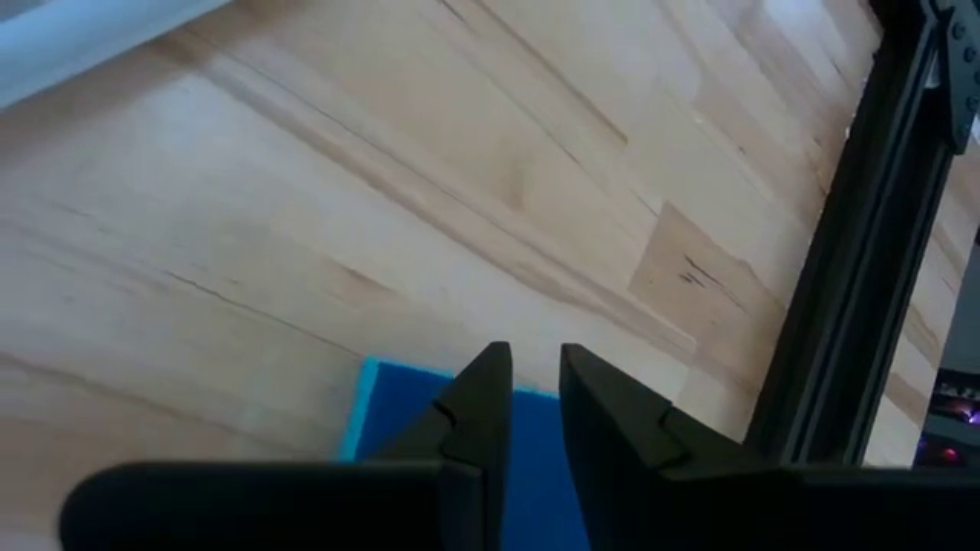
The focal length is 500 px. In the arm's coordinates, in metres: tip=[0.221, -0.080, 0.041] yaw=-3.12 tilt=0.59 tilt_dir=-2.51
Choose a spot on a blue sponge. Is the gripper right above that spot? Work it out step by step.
Blue sponge: at (400, 387)
Spot straight below the gripper: (436, 330)
Error right in the picture ≈ -0.013 m
Error up in the picture ≈ -0.016 m
Picture right, in the arm's axes = (cos(yaw), sin(yaw)) = (cos(-3.12), sin(-3.12)) = (-1.000, -0.022)
Picture up, in the arm's axes = (-sin(yaw), cos(yaw)) = (0.022, -1.000)
Move = error right * picture right + error up * picture up = -0.013 * (-1.000, -0.022) + (-0.016) * (0.022, -1.000) = (0.013, 0.016) m
New position = tip + move = (0.221, -0.080) + (0.013, 0.016) = (0.234, -0.064) m
Distance to move = sqrt(0.013^2 + 0.016^2) = 0.021 m
Lined up (within 0.02 m)? 0.021 >= 0.02, so no
